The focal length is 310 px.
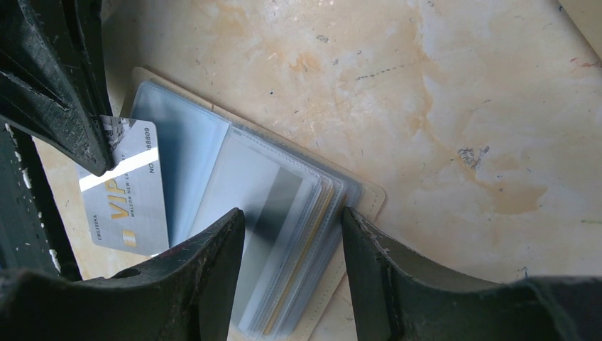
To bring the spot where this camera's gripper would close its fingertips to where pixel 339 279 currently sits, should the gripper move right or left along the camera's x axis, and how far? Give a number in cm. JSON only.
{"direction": "right", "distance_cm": 2.4}

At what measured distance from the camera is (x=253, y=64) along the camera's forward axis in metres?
0.160

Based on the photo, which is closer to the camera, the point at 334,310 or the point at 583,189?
the point at 583,189

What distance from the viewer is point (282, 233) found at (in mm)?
142

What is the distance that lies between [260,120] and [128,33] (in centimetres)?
10.1

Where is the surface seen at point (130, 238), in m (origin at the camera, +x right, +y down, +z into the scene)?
(-0.104, 0.040, 0.186)

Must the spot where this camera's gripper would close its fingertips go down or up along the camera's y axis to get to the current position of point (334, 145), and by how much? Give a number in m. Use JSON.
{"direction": "up", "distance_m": 0.034}

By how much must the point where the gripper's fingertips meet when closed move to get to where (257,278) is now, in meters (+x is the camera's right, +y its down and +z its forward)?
(-0.017, 0.031, 0.000)

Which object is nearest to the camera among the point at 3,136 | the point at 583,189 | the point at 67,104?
the point at 583,189

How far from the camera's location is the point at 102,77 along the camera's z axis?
6.17 inches

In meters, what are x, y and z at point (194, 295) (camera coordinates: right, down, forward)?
(-0.027, 0.031, 0.077)

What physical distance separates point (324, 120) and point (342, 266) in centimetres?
7.5

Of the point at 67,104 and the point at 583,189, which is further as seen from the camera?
the point at 67,104

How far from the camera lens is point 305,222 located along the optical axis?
0.137m

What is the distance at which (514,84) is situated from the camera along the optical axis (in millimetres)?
126

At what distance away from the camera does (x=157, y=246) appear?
0.184 m

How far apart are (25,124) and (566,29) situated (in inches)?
9.61

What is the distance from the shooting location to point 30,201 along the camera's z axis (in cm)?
22.8

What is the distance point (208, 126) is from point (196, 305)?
106 mm

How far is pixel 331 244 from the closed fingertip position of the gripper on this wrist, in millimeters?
24

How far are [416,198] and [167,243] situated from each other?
0.464 feet

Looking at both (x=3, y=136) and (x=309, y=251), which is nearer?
(x=309, y=251)

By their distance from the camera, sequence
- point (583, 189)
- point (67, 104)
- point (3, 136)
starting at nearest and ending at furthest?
point (583, 189) → point (67, 104) → point (3, 136)

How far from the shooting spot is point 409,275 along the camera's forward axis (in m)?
0.072

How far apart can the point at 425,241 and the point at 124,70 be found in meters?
0.197

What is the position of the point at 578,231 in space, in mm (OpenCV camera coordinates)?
(114, 24, 125)

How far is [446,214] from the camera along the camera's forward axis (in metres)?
0.140
